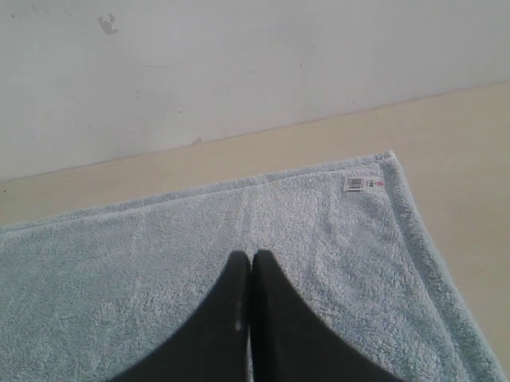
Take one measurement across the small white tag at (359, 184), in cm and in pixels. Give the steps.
Actual size ≈ 4.6 cm
Opposite edges: (344, 184), (383, 184)
Apparent size = 383 - 344 = 39 px
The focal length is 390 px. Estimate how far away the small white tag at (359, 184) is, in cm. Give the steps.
Depth = focal length · actual size / apparent size = 390 · 4.6 / 39 = 46.0 cm
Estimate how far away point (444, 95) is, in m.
0.636
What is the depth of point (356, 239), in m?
0.401
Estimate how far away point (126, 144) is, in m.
0.755
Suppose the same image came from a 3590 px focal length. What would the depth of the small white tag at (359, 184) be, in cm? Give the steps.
Depth = focal length · actual size / apparent size = 3590 · 4.6 / 39 = 423.4 cm
